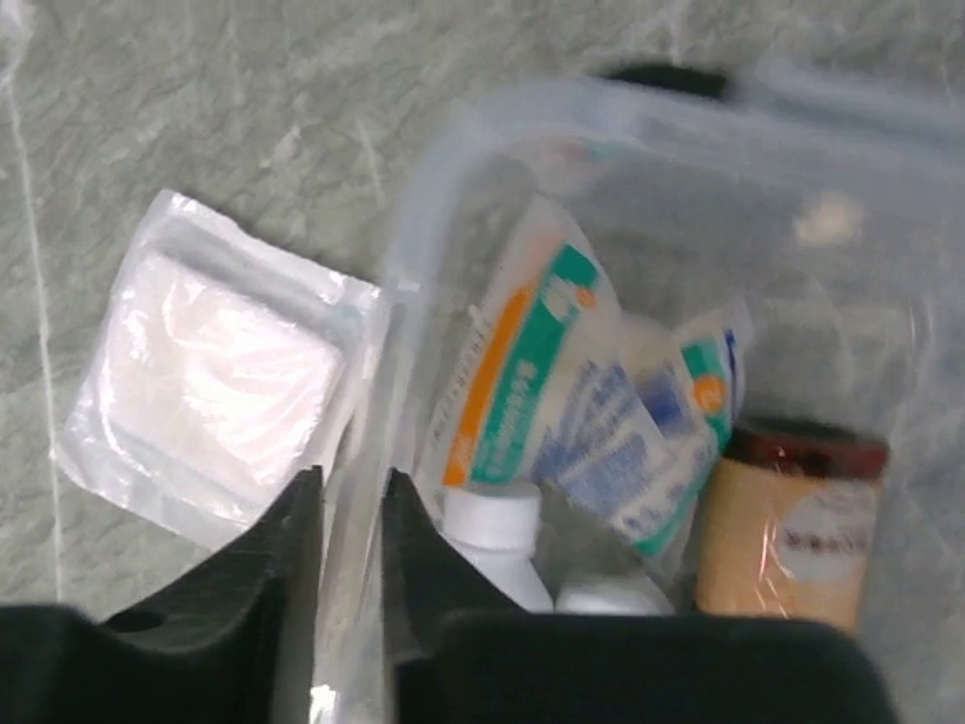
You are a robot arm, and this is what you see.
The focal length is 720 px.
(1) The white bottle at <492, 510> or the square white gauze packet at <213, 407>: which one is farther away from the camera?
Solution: The more distant is the square white gauze packet.
